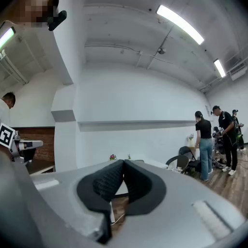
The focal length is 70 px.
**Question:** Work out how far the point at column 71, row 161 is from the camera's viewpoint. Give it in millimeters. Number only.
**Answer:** 930

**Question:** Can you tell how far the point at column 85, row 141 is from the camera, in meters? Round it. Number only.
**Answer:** 1.23

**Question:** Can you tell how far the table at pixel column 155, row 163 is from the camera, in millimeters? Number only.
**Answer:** 965

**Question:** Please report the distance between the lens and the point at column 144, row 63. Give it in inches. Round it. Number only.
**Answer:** 66

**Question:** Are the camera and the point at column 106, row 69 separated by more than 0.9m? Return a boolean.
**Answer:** True

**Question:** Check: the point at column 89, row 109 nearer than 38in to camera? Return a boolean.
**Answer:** False

